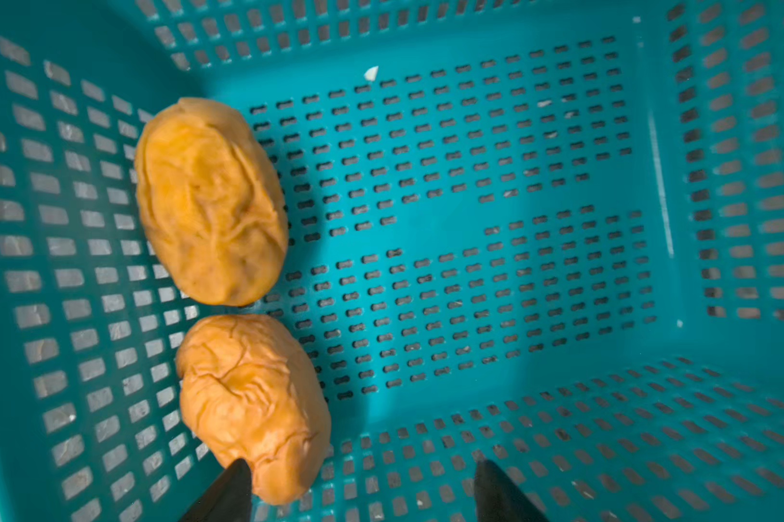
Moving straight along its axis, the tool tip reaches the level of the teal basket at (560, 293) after 0.116 metres.
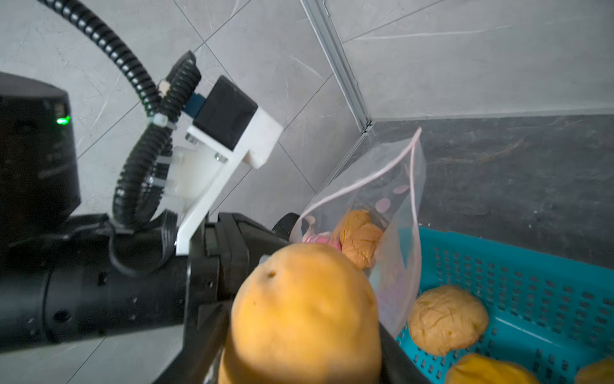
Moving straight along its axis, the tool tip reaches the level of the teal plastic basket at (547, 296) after 0.085 metres.
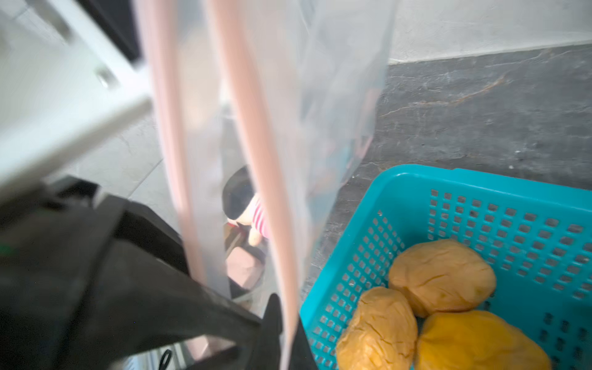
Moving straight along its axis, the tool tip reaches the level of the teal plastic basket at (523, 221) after 0.073 metres.
